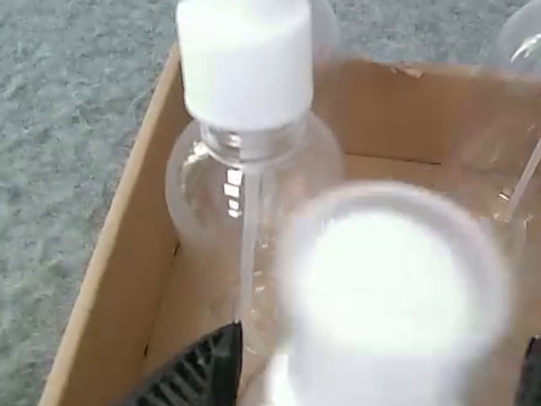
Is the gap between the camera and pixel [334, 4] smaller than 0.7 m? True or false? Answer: true
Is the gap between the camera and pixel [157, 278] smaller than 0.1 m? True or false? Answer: false
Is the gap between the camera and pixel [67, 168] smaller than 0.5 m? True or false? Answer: true
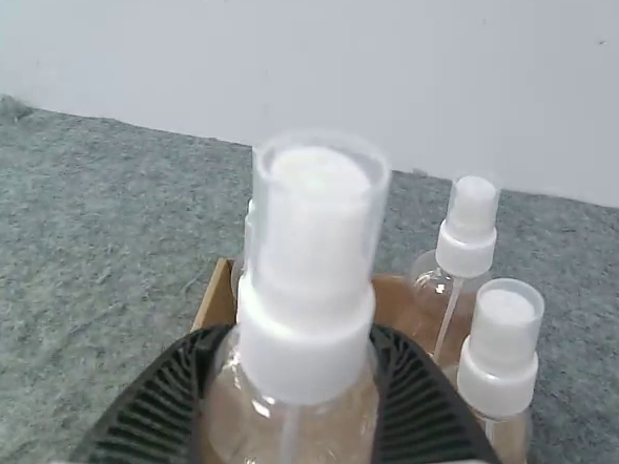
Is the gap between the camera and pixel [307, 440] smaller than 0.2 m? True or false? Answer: true
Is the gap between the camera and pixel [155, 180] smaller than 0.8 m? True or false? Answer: true
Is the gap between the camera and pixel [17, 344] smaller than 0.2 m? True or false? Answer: false
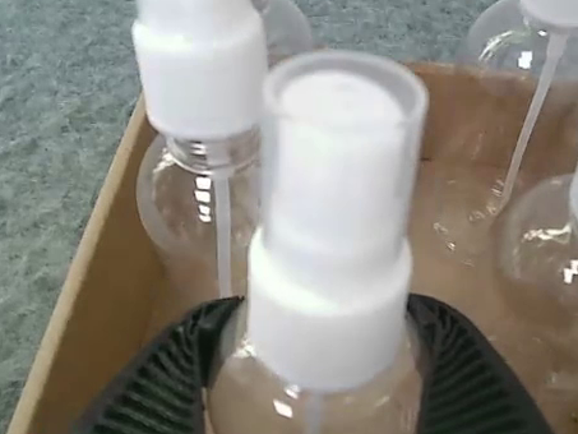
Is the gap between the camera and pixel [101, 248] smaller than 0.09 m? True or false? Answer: false
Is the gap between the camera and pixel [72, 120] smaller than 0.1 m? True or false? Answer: false
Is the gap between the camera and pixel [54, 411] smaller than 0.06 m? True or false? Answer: false
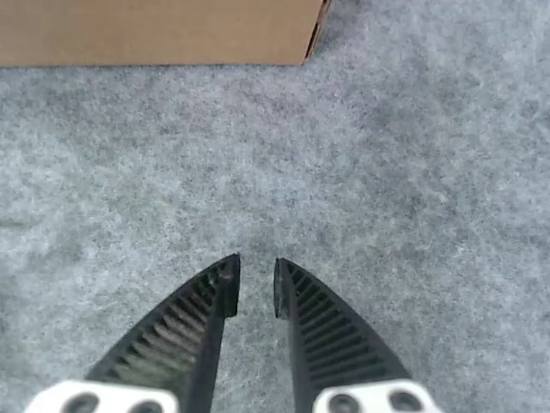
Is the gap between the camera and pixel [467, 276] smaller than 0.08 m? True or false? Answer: false
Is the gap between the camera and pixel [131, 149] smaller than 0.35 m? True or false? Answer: true
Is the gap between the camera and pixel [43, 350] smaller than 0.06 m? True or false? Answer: false
